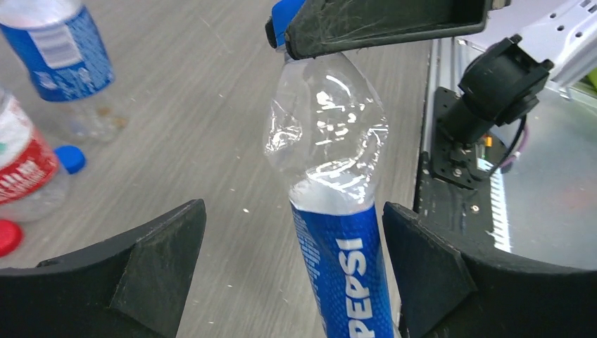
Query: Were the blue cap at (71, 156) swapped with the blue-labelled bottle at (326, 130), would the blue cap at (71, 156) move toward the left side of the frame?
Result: no
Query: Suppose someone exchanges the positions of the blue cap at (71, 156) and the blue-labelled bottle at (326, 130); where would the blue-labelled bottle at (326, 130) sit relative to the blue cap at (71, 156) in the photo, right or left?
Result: left
